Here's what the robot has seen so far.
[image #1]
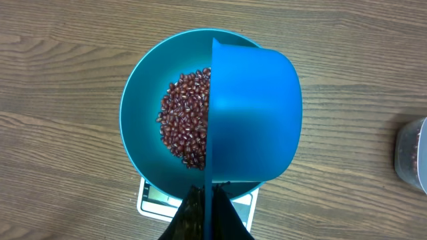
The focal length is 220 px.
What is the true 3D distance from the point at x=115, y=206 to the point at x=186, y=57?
about 23.0 cm
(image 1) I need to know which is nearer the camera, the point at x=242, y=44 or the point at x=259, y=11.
the point at x=242, y=44
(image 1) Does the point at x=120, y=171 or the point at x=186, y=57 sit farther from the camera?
the point at x=120, y=171
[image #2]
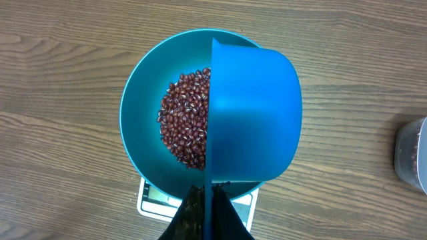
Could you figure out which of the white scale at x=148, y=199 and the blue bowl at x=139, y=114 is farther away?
the white scale
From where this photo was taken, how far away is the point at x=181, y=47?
about 22.8 cm
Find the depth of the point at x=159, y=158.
about 23.7 cm
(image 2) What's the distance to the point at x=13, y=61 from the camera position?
about 33.8 cm
